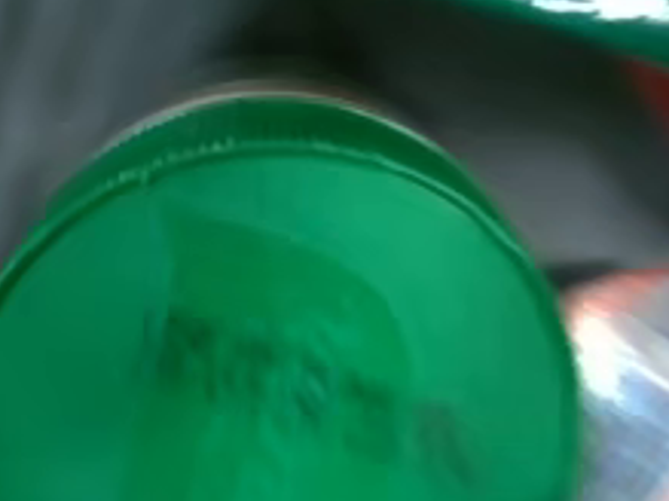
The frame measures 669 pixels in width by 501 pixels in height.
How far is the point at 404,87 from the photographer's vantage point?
18.0cm

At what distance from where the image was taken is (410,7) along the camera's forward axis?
6.96 inches

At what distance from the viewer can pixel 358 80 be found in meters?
0.18

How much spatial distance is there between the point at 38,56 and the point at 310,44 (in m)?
0.05

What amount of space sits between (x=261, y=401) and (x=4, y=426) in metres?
0.02

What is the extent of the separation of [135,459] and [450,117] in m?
0.10

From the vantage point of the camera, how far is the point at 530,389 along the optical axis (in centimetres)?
9.7

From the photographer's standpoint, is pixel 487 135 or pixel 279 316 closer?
pixel 279 316

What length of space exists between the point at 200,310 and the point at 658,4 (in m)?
0.05

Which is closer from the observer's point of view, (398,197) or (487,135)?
(398,197)

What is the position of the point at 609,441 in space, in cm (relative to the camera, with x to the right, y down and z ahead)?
(4.2, 2.9, 15.1)

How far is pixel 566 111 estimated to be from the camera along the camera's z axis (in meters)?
0.18

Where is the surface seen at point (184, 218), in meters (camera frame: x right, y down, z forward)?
(-0.013, -0.003, 0.091)

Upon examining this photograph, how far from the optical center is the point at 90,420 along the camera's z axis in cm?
9.5

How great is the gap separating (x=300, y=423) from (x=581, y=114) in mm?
110

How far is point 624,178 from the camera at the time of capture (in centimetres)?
18.8

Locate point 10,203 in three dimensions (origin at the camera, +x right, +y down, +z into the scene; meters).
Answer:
(-0.058, -0.009, 0.181)

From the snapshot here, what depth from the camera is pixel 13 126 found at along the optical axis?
177 mm

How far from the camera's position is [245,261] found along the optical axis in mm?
92

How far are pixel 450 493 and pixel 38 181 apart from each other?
0.11m
